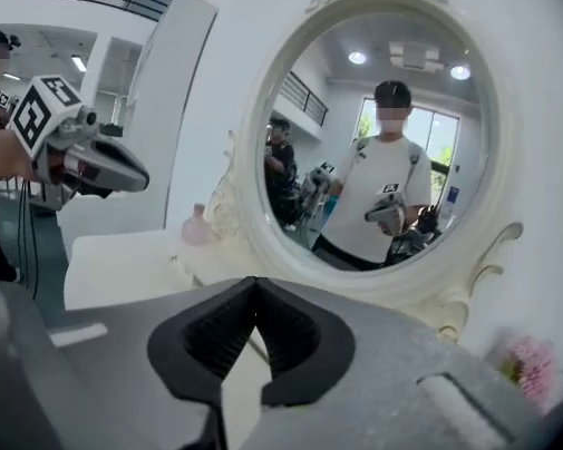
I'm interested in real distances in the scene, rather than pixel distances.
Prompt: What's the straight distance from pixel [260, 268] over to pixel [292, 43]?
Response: 54 centimeters

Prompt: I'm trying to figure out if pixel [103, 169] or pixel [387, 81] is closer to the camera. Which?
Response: pixel [103, 169]

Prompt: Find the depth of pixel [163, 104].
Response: 57 centimeters

